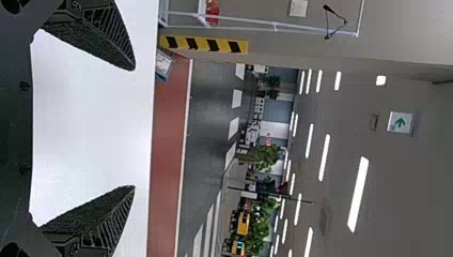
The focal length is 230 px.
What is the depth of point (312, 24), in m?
1.810
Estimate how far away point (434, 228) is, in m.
2.134
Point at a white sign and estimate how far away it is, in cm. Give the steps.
Location: (402, 119)
Edges: (389, 121), (411, 123)
Apparent size = sqrt((411 - 389)^2 + (123 - 121)^2) = 22 px
Real size: about 23.2 cm
Depth = focal length * real size / apparent size = 230 * 23.2 / 22 = 242.5 cm
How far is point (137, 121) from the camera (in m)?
0.423
